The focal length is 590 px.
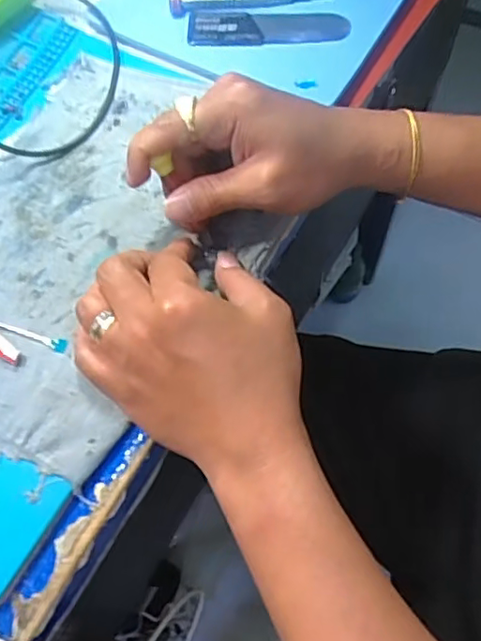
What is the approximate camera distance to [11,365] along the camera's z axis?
34.7 cm

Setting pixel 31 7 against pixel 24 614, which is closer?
pixel 24 614

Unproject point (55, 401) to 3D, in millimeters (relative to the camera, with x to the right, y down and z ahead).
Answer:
(-106, 47, 335)

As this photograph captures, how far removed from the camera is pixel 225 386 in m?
0.294

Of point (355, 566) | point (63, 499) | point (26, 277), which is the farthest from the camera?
point (26, 277)

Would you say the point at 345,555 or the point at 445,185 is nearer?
the point at 345,555

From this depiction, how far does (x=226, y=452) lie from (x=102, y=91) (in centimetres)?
28.2

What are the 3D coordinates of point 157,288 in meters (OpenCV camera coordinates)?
(-0.045, -0.017, 0.315)

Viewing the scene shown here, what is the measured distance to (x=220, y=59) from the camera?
455 millimetres

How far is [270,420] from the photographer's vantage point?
294 millimetres

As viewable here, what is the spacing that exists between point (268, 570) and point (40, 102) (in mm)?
355

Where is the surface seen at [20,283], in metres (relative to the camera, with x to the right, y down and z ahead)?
(-0.140, -0.023, 0.371)

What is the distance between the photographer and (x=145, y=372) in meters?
0.307

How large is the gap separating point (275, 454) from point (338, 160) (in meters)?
0.173

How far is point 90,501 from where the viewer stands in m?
0.322

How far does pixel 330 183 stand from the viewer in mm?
347

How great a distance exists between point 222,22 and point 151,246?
0.195 meters

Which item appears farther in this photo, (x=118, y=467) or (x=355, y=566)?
(x=118, y=467)

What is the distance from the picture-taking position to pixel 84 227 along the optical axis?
38.5cm

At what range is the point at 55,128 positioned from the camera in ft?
1.373

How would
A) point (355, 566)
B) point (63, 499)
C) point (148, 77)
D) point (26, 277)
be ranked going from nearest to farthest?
1. point (355, 566)
2. point (63, 499)
3. point (26, 277)
4. point (148, 77)

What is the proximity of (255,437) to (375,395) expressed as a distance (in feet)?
0.885

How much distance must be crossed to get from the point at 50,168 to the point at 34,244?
0.060 meters
